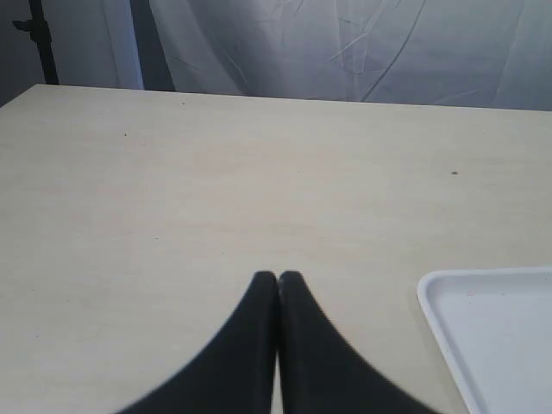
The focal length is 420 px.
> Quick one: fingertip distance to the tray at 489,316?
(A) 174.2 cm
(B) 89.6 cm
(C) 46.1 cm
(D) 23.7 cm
D
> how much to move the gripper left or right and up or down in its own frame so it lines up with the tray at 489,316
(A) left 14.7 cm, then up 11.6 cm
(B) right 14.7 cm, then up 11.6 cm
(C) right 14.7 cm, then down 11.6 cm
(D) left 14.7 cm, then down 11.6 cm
C
